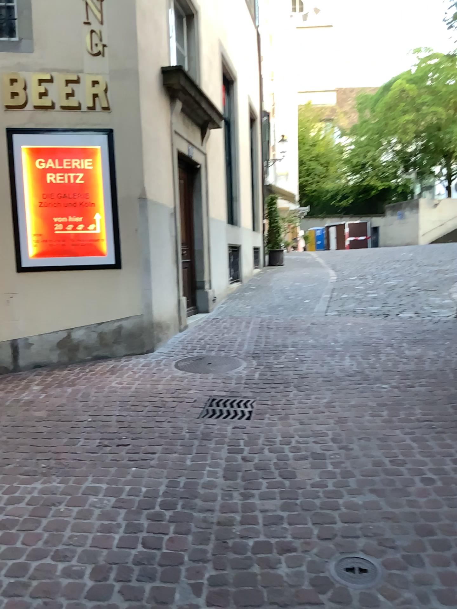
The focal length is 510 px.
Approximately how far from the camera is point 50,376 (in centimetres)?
498

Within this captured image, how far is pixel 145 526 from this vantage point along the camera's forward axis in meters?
2.29

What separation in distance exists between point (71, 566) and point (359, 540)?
1.18 metres

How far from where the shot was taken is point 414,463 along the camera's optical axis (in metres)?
2.78

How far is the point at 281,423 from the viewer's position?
352cm

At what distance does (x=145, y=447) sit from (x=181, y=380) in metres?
1.53

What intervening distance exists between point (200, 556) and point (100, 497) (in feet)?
2.28

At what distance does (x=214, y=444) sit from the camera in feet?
10.5

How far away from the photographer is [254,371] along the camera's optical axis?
191 inches

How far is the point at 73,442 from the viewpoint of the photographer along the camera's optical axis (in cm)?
324

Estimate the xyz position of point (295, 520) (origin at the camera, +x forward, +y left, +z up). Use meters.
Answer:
(2.31, -0.31, -1.01)

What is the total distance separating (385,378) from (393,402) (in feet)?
1.90

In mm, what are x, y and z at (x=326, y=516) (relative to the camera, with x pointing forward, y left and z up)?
(2328, -452, -1002)

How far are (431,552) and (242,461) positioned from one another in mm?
1160

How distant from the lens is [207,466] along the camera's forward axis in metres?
2.89

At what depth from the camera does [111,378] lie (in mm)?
4801

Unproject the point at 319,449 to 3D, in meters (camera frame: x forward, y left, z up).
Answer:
(3.05, -0.55, -0.91)
